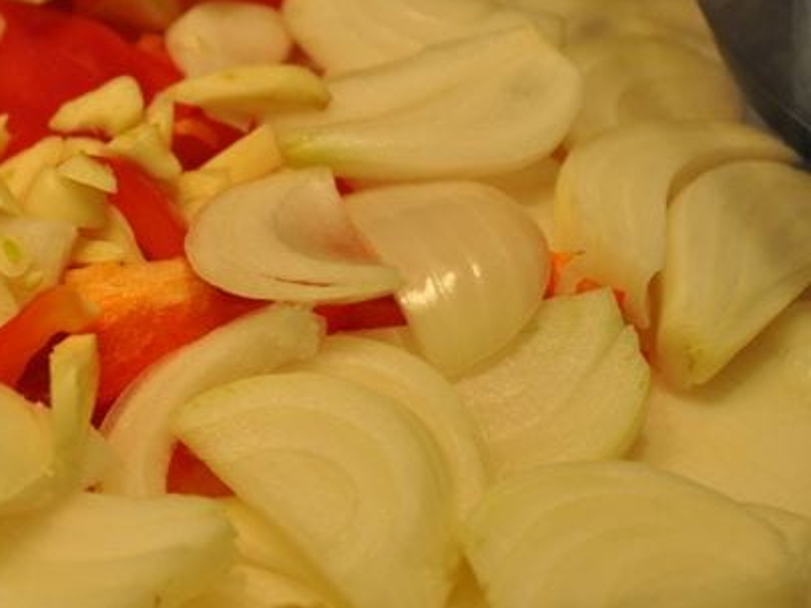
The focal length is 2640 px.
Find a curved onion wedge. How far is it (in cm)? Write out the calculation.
Position in the image: (442, 113)
Edge pixels: (282, 145), (579, 85)
Size in pixels = sqrt((579 - 282)^2 + (145 - 85)^2) = 303 px
Physical size ≈ 5.8 cm
Depth = focal length * physical size / size in pixels = 2640 * 5.8 / 303 = 50.5 cm
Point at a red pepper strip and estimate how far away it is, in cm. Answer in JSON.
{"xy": [39, 63], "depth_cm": 52.2}
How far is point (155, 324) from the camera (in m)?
0.46
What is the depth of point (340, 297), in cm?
45.9
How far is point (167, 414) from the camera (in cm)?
44.9
